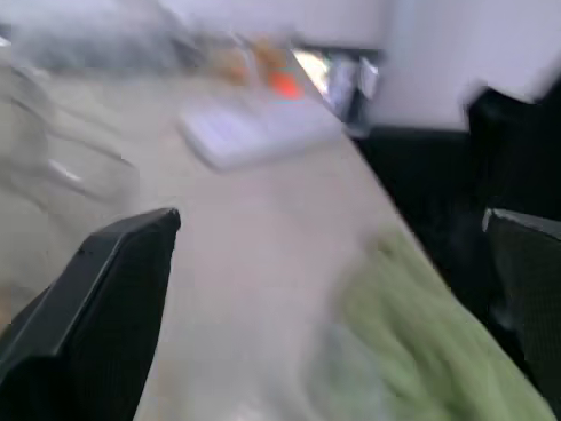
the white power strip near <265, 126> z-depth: 507 millimetres.
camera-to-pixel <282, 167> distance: 488 millimetres.
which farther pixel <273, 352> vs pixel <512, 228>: Pixel <273, 352>.
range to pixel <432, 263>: 351 millimetres.
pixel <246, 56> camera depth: 629 millimetres.
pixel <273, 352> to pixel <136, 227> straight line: 255 millimetres.
